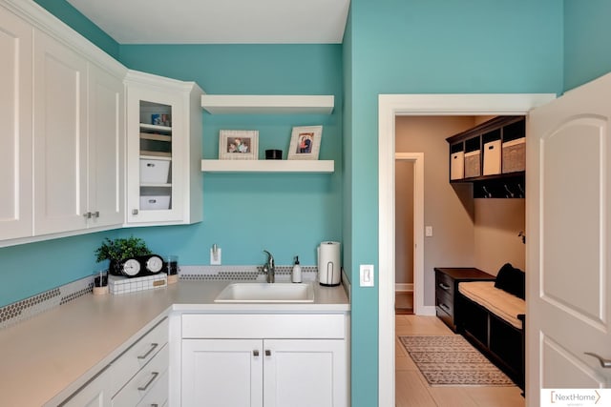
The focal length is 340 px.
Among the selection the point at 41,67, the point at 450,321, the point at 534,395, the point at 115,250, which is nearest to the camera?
the point at 41,67

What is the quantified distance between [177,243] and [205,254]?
8.6 inches

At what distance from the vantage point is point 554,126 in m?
1.55

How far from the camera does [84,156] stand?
1668 millimetres

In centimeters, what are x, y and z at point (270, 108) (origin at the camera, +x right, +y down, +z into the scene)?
(-23, -63, 225)

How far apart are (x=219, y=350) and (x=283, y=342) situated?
0.35 meters

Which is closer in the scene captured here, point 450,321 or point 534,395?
point 534,395

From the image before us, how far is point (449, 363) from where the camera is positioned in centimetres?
304

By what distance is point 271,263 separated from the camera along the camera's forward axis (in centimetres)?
236

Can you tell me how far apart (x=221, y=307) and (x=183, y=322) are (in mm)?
228

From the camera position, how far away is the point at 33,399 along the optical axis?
99 centimetres

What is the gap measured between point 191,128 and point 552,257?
212 centimetres

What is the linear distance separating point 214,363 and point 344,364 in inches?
28.0

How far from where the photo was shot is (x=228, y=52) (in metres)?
2.44

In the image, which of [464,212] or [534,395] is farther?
[464,212]

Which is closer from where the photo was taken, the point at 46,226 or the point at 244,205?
the point at 46,226

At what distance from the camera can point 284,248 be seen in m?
2.47

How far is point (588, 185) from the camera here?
4.38 ft

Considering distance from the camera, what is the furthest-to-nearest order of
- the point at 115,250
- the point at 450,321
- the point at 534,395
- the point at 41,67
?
1. the point at 450,321
2. the point at 115,250
3. the point at 534,395
4. the point at 41,67

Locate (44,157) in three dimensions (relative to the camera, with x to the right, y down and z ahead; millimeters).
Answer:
(-1065, -187, 1398)

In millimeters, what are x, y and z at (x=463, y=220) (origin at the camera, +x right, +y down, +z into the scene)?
(1993, 217, 4324)

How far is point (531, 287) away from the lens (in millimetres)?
1731

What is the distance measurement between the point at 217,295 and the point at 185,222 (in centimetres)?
52
